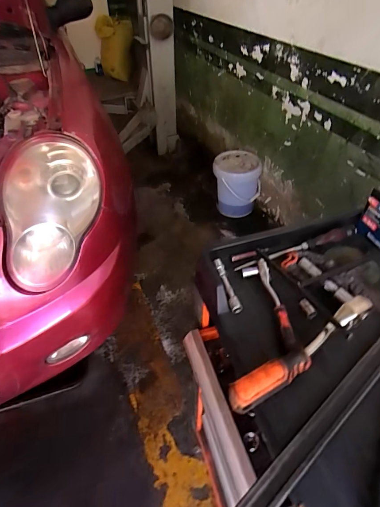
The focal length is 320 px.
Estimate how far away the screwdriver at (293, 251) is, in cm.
56.2
